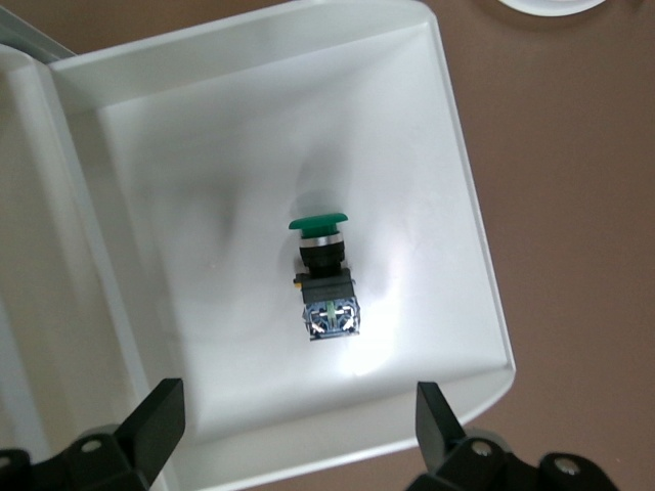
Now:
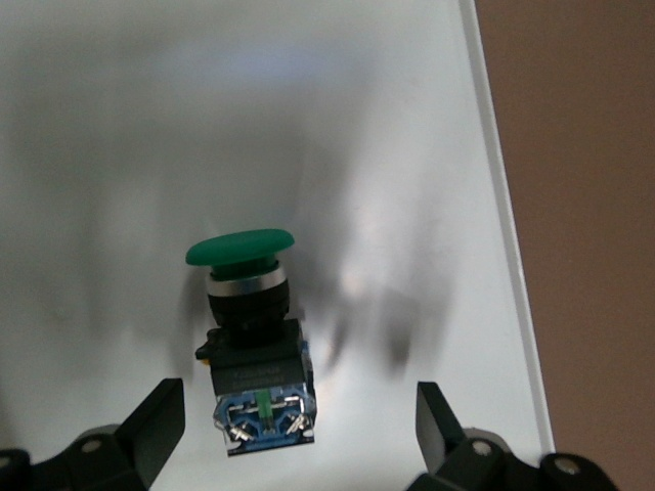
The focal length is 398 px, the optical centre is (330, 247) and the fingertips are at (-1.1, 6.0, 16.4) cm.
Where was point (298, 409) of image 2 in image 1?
[350, 314]
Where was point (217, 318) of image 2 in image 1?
[304, 261]
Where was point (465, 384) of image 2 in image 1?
[452, 311]
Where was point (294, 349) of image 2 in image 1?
[348, 279]
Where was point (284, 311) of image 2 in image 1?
[341, 258]
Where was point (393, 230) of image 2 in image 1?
[407, 215]
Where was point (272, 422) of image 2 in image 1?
[335, 321]
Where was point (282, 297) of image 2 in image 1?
[341, 249]
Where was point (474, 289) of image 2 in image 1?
[457, 252]
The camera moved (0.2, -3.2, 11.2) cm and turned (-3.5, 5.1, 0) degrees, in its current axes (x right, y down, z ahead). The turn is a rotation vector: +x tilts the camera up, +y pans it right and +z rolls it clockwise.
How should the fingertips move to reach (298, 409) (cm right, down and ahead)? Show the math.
Same point in image 1: (350, 314)
Lens distortion: small
With the camera's turn undone = (350, 314) rotated by (3.5, -5.1, 0) degrees = (315, 289)
Disparity in y = 289 - 409 = -120 px
Pixels from centre = 289 - 247 = 42 px
Depth = (focal length × move down - pixels from centre × move ahead) / disparity = (398 × (-3.2) - 42 × 11.2) / (-120) = (-1273.6 - 470.4) / (-120) = -1744 / (-120) = 14.5 cm
Right of the camera = (x - centre x) × depth / focal length = (298 - 330) × 14.5 / 398 = -1.2 cm
Down from the camera = (y - centre y) × depth / focal length = (409 - 247) × 14.5 / 398 = 5.9 cm
Offset = (right, down, depth) - fingertips = (-1.2, 5.9, 14.5) - (-1.1, 6.0, 16.4) = (-0.1, -0.1, -1.9) cm
Between the fingers? yes
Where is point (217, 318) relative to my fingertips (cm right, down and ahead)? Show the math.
Same point in image 1: (304, 261)
Lens distortion: small
With the camera's turn undone = (304, 261) rotated by (3.5, -5.1, 0) degrees = (268, 237)
Disparity in y = 237 - 318 = -81 px
Pixels from centre = 237 - 247 = -10 px
Depth = (focal length × move down - pixels from centre × move ahead) / disparity = (398 × (-3.2) - (-10) × 11.2) / (-81) = (-1273.6 - (-112)) / (-81) = -1161.6 / (-81) = 14.3 cm
Right of the camera = (x - centre x) × depth / focal length = (217 - 330) × 14.3 / 398 = -4.1 cm
Down from the camera = (y - centre y) × depth / focal length = (318 - 247) × 14.3 / 398 = 2.6 cm
Offset = (right, down, depth) - fingertips = (-4.1, 2.6, 14.3) - (-1.1, 6.0, 16.4) = (-3.0, -3.4, -2.1) cm
Between the fingers? no
